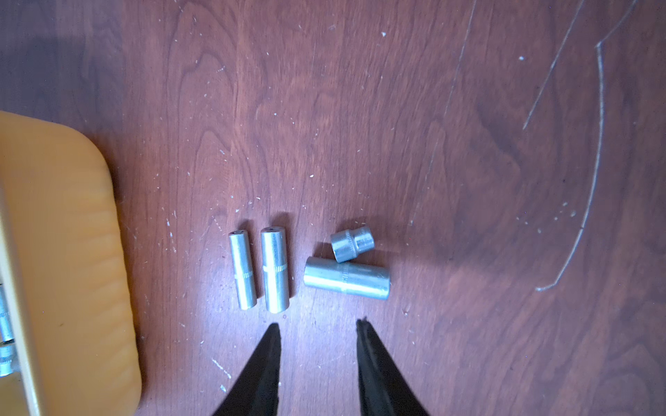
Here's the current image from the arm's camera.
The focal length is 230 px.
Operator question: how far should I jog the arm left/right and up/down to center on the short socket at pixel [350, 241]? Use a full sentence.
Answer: For the TCP to aim directly at the short socket at pixel [350, 241], the required in-plane correction is 0.5 inches right and 0.6 inches up.
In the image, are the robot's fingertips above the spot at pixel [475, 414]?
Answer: Yes.
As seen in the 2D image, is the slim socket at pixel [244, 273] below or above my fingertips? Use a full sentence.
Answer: In the 2D image, the slim socket at pixel [244, 273] is above the fingertips.
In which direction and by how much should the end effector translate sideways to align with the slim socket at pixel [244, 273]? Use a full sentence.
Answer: The left-right offset of the slim socket at pixel [244, 273] with respect to the end effector is 2.0 inches left.
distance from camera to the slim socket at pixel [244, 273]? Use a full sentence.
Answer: The slim socket at pixel [244, 273] appears at a camera distance of 5.8 inches.
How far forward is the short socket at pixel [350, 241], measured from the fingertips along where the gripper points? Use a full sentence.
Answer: Counting only the direction the gripper points, the short socket at pixel [350, 241] is ahead of the jaw tips by 1.7 inches.
